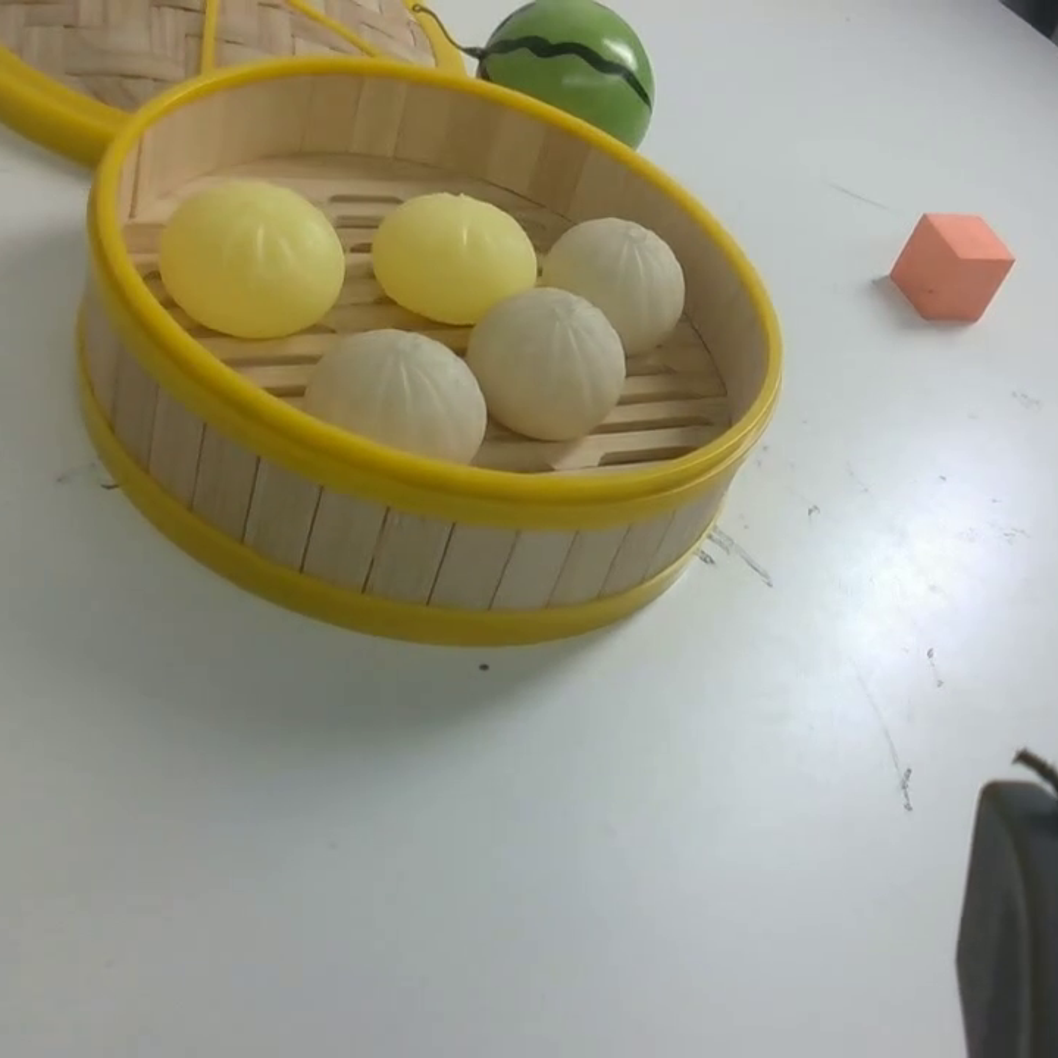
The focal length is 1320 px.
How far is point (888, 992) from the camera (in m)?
0.363
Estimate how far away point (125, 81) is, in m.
0.498
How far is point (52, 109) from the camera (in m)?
0.481
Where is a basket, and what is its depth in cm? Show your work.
Location: (513, 548)
Edge pixels: (93, 278), (758, 435)
Size in the image = √((758 - 93)² + (435 - 278)²) = 683 px
Physical size ≈ 19.6 cm
Distance = focal length × physical size / size in the image = 1320 × 19.6 / 683 = 37.9 cm
